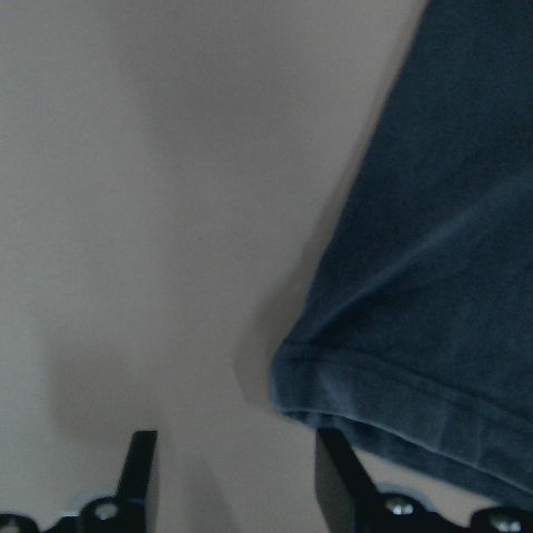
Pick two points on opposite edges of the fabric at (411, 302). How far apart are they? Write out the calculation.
Physical size ≈ 15.8 cm
Opposite edges: (411, 49), (411, 466)
Size in pixels = 466 − 49 = 417 px
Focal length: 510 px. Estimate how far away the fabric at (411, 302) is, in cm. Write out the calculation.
Distance = focal length × physical size ÷ size in pixels = 510 × 15.8 ÷ 417 = 19.3 cm
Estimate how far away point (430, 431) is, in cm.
18.7
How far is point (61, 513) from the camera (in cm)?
18.3
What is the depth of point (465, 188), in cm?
19.3
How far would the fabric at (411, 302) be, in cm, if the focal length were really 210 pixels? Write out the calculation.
Distance = focal length × physical size ÷ size in pixels = 210 × 15.8 ÷ 417 = 8.0 cm
